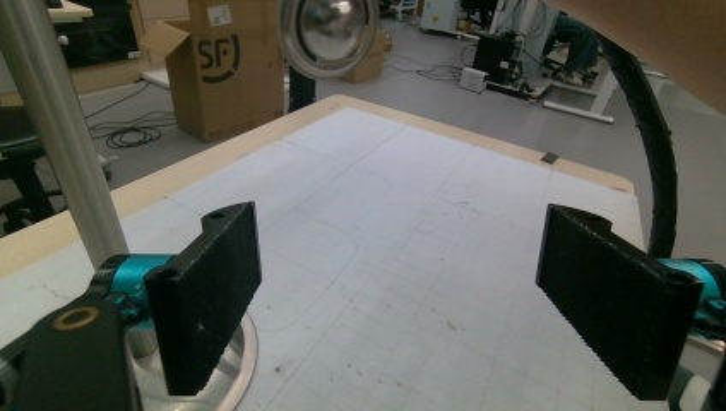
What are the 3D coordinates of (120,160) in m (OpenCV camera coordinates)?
(-1.084, -0.203, 1.650)

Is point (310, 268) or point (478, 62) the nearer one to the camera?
point (310, 268)

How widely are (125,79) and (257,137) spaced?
238.7 cm

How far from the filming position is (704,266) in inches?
3.03

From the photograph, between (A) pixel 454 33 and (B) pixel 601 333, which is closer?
(B) pixel 601 333

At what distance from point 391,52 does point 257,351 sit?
151.92 inches

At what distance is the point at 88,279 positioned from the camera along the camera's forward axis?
31.8 cm

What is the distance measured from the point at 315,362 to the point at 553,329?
0.209 meters

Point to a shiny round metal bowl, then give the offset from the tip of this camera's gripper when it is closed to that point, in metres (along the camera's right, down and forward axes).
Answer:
(329,31), offset (-0.030, -0.116, 0.117)

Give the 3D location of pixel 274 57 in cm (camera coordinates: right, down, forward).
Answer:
(-44.7, -74.9, 187.5)

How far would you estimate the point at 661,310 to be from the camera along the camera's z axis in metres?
0.062

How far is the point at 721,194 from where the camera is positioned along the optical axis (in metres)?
2.066

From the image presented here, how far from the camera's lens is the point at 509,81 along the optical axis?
3035mm

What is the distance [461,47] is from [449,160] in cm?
417.7

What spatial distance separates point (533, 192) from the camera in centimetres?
51.7

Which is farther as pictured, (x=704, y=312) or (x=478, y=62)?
(x=478, y=62)

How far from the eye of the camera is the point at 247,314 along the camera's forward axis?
0.304 m

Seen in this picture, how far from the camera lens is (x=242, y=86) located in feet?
5.942
